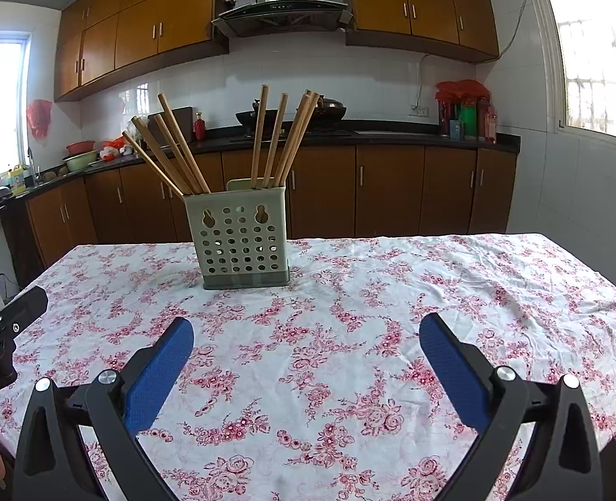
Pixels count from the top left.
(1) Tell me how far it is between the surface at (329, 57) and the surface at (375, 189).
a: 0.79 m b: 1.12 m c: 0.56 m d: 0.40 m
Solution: b
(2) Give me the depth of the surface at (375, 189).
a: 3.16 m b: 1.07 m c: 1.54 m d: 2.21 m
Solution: c
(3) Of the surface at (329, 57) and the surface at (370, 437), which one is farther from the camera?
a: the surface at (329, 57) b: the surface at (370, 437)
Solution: a
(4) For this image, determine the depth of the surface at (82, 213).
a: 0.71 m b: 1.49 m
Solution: b
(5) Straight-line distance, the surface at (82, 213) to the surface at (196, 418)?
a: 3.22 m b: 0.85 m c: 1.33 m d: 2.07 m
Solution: d
